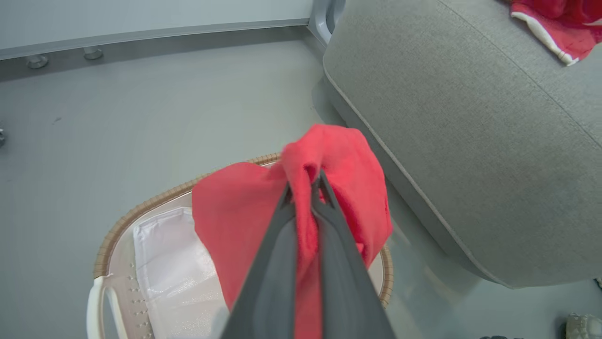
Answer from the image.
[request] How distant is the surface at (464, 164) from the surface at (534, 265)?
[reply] 16 cm
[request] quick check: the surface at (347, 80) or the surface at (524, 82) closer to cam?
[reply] the surface at (524, 82)
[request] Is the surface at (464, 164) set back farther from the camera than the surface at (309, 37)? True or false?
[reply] false
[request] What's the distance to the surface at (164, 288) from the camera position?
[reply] 28 cm
